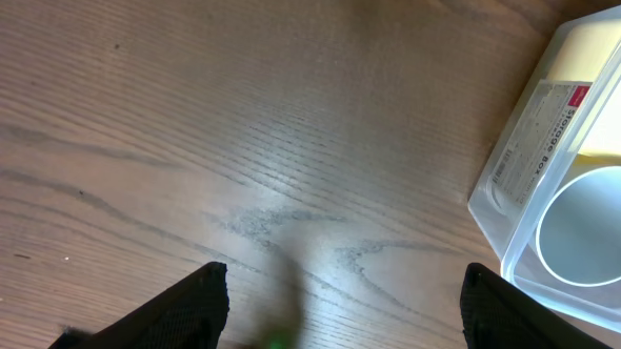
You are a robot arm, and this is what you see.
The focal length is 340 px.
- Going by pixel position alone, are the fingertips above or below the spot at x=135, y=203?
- The fingertips appear below the spot at x=135, y=203 in the shot.
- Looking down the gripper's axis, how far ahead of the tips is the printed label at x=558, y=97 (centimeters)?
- Estimated 13 cm.
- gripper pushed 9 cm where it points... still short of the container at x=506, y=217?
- yes
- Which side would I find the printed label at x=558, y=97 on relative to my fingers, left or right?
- I'm going with right.
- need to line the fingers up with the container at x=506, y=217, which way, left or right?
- Confirmed: right.
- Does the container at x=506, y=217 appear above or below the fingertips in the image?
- In the image, the container at x=506, y=217 is above the fingertips.
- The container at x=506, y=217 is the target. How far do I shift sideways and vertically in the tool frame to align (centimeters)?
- It's 11 cm right and 6 cm down in the gripper's frame.
